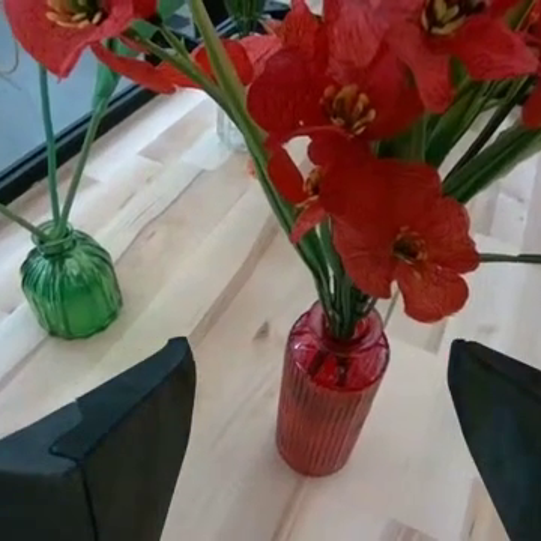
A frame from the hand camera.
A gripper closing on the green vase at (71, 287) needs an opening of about 61 millimetres.
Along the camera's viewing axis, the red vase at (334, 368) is 231 millimetres out.
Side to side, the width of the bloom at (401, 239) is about 30 millimetres.
